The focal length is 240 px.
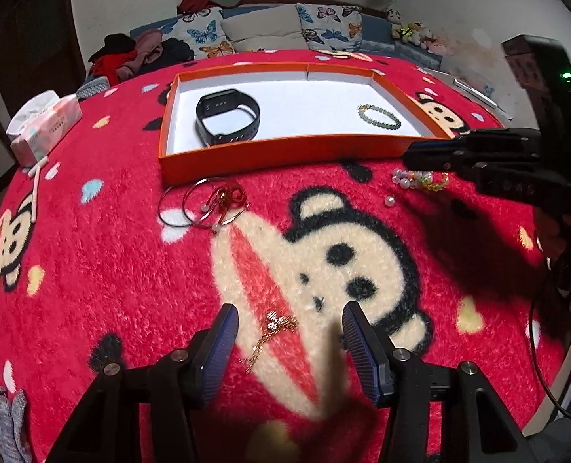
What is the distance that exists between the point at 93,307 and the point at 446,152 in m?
0.273

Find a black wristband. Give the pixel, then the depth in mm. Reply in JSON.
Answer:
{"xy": [228, 116], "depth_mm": 240}

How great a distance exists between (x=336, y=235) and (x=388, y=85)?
28.8 cm

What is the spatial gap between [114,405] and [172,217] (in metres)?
0.140

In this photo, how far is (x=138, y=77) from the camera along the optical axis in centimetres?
35.1

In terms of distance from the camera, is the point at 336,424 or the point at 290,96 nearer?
the point at 336,424

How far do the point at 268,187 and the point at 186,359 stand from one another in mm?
141

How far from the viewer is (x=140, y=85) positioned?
32.0 centimetres

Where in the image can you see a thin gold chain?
[270,335]

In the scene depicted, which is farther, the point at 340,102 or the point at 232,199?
the point at 340,102

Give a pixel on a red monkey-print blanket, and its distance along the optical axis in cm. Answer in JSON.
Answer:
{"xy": [92, 278], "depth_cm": 13.5}

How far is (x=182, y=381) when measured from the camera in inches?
2.54

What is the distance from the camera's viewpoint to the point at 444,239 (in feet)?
0.562

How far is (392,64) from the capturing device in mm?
444

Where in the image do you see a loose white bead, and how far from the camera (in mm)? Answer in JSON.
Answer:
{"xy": [389, 201], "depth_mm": 182}

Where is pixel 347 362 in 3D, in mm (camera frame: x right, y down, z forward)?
(35, 74, 120)

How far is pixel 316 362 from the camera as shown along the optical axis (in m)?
0.120

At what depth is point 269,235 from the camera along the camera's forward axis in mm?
163

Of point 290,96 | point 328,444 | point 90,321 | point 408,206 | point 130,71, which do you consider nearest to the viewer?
point 328,444

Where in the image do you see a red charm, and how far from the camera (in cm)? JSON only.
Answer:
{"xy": [211, 205], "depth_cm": 17.2}

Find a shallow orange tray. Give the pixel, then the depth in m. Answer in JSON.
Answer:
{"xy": [282, 155], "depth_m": 0.190}

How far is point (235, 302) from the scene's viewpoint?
0.447 ft

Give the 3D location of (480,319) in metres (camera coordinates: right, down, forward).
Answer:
(0.150, 0.065, 0.133)
